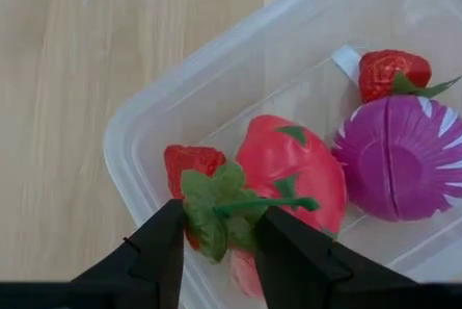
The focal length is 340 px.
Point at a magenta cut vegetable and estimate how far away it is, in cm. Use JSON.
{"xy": [412, 158], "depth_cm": 13.0}
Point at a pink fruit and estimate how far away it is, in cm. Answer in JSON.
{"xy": [292, 174], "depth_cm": 13.2}
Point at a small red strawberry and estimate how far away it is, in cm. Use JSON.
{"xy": [208, 210], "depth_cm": 9.9}
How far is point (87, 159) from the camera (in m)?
0.200
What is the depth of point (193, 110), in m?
0.197
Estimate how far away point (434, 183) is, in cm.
13.1
